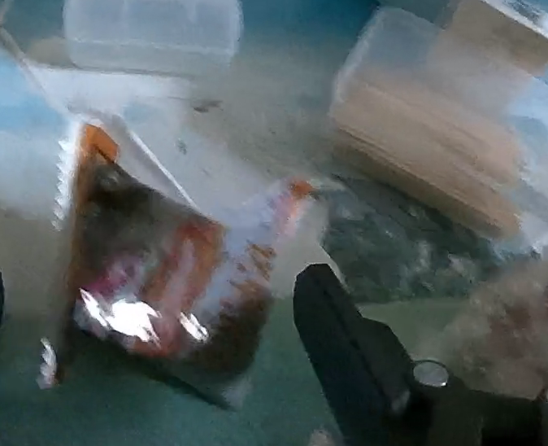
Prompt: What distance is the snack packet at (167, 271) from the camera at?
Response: 0.106 m.

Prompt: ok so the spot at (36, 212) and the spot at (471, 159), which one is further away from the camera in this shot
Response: The spot at (471, 159).

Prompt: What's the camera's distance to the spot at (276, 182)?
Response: 0.160 m.

